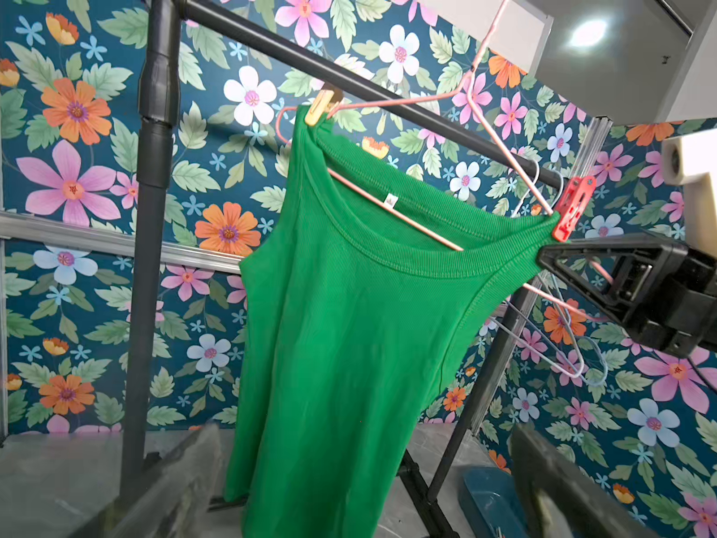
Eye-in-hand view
> To slide the red clothespin located at (571, 210) to the horizontal centre of the photo, which way should it move, left or right?
left
> A speaker who always confuses left and right asks for 'the left one' of the peach clothespin located at (322, 104) and the red clothespin located at (571, 210) in this picture. Which do they actually want, the red clothespin located at (571, 210) or the peach clothespin located at (322, 104)?
the red clothespin
> Once the picture is rotated 180 degrees, which would have the larger top-origin y pixel value, the red clothespin located at (571, 210) or the peach clothespin located at (322, 104)?
the peach clothespin
> Hand placement for shoving the peach clothespin located at (322, 104) toward the gripper: left or right side of it, from the camera's view?
left
